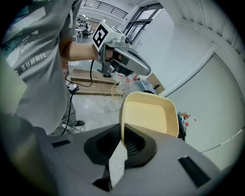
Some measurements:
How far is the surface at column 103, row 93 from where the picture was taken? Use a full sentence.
The surface at column 103, row 93 is at a depth of 5 feet.
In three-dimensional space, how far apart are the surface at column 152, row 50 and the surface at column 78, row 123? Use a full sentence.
A string stretched from the surface at column 152, row 50 to the surface at column 78, row 123 would measure 8 feet.
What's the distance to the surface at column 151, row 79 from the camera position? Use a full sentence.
From the lens, the surface at column 151, row 79 is about 5 feet away.
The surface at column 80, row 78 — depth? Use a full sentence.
From where the picture was taken, the surface at column 80, row 78 is about 4 feet away.
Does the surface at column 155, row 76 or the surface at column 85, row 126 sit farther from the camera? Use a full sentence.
Of the surface at column 155, row 76 and the surface at column 85, row 126, the camera is farther from the surface at column 155, row 76.
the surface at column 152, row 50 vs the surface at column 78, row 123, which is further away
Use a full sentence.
Of the pair the surface at column 152, row 50 and the surface at column 78, row 123, the one farther out is the surface at column 152, row 50.
